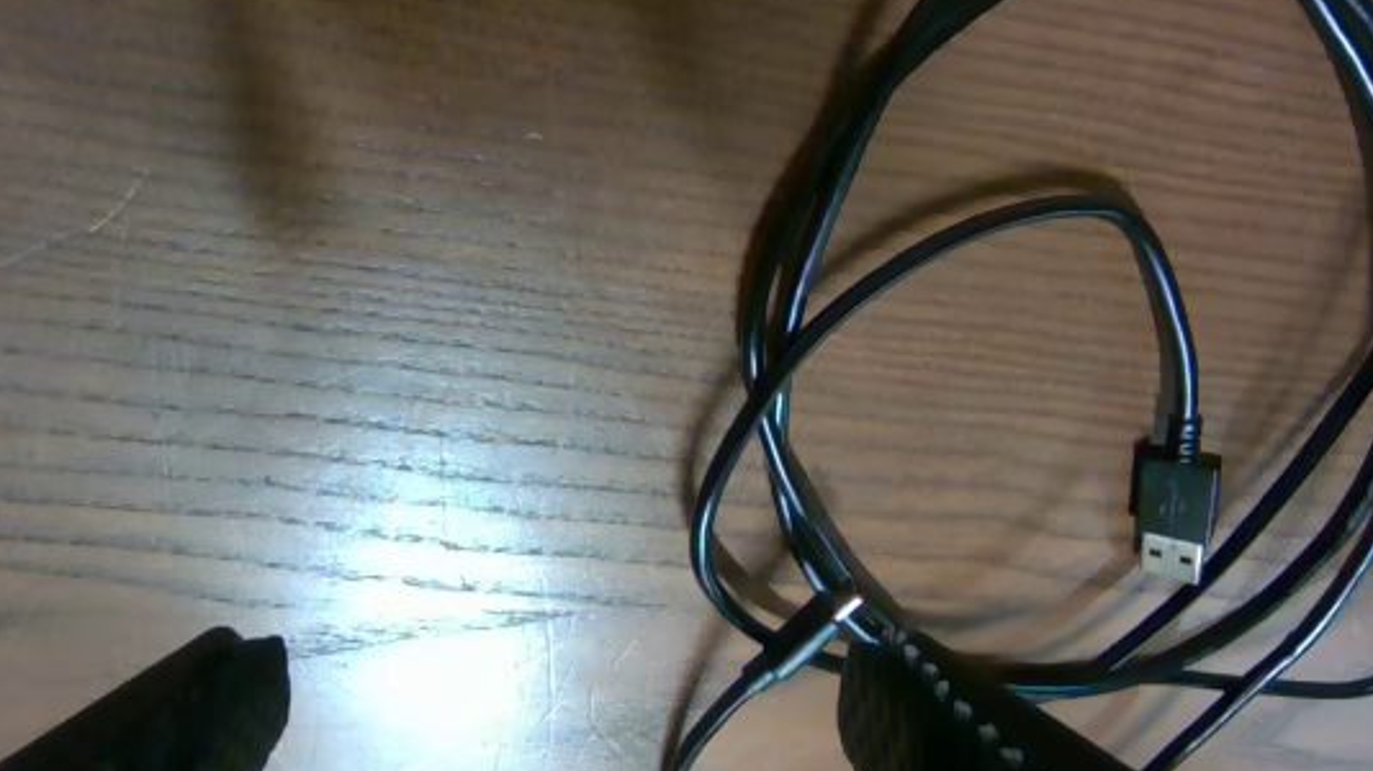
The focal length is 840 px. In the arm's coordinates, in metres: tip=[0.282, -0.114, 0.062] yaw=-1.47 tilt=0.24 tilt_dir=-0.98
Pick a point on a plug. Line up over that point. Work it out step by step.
Plug: pixel (1176, 484)
Where the gripper would land: (487, 432)
Offset right in the picture ≈ 0.157 m
Offset up in the picture ≈ -0.021 m
Picture right, in the arm's axes = (cos(yaw), sin(yaw)) = (cos(-1.47), sin(-1.47)) = (0.101, -0.995)
Picture up, in the arm's axes = (-sin(yaw), cos(yaw)) = (0.995, 0.101)
Move = offset right × picture right + offset up × picture up = 0.157 × (0.101, -0.995) + (-0.021) × (0.995, 0.101) = (-0.005, -0.158) m
New position = tip + move = (0.282, -0.114) + (-0.005, -0.158) = (0.277, -0.272) m
Length of the move = √((-0.005)² + (-0.158)²) = 0.158 m
Lined up before the move (within 0.02 m)? 0.158 ≥ 0.02, so no
